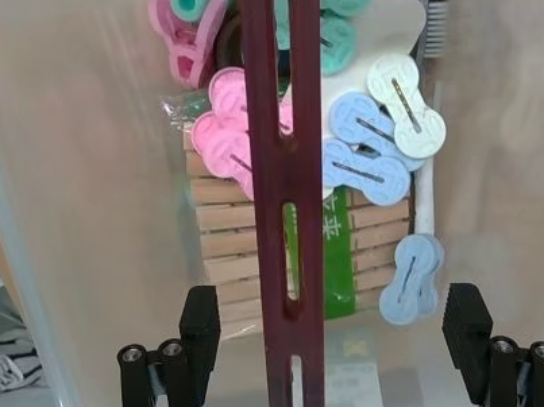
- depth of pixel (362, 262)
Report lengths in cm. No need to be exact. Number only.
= 31
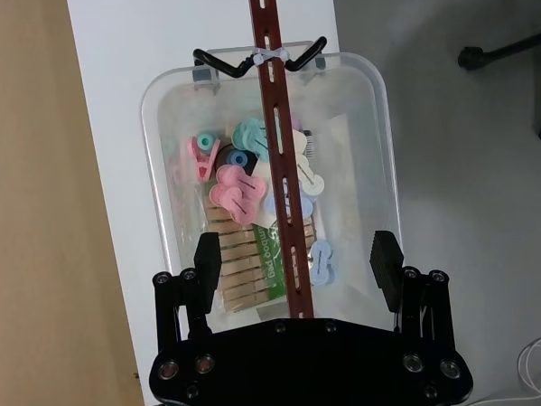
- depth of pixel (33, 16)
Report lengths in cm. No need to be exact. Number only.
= 42
